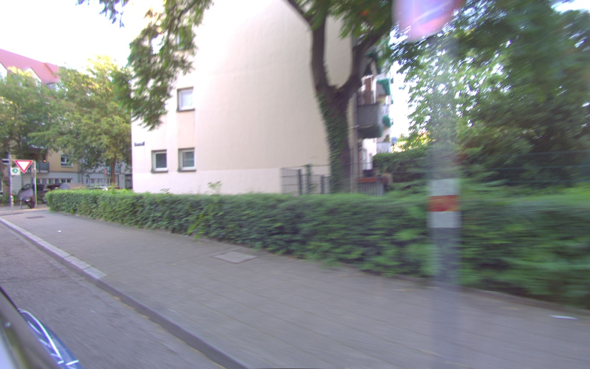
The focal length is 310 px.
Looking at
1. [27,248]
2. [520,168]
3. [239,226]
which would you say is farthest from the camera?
[520,168]

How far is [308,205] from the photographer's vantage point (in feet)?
18.5

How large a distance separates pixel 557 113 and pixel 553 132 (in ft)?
4.06

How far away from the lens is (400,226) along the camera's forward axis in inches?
168

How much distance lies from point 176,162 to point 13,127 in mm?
25361

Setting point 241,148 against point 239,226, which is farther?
point 241,148

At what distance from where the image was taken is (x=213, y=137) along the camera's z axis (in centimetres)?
1384

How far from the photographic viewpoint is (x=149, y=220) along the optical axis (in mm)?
9755

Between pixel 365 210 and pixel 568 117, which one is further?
pixel 568 117

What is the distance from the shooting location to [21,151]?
31220 mm

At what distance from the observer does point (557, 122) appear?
12.2m

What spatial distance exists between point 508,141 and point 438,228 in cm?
1252

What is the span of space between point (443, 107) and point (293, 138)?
10.7 m

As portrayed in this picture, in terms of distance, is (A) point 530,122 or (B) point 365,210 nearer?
(B) point 365,210

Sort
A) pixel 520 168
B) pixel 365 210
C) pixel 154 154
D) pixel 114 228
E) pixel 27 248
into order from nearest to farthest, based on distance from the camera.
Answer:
pixel 365 210 → pixel 27 248 → pixel 114 228 → pixel 520 168 → pixel 154 154

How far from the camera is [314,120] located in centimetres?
1224

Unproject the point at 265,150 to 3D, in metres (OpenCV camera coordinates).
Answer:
(-1.05, -1.34, 12.96)

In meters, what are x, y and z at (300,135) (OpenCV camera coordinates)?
(0.40, -1.89, 12.45)

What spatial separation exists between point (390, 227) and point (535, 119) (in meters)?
11.5

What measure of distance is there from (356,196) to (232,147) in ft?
30.9

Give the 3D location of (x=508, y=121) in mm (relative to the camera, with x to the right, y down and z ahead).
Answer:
(8968, -2462, 12588)

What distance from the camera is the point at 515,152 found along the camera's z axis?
12545mm

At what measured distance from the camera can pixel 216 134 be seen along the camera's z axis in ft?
45.1
